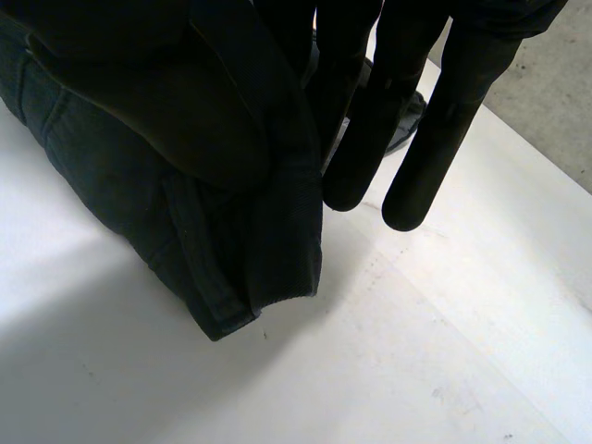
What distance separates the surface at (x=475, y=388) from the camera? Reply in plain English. It's roughly 18.9 cm from the lens.
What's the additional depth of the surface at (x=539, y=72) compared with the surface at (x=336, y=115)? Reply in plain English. Estimated 44.3 cm.
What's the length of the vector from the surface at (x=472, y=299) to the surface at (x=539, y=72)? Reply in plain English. They're about 52.4 cm apart.
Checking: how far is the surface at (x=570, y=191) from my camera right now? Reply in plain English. Maybe 53.8 cm.
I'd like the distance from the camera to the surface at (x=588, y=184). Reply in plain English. Looks like 59.3 cm.
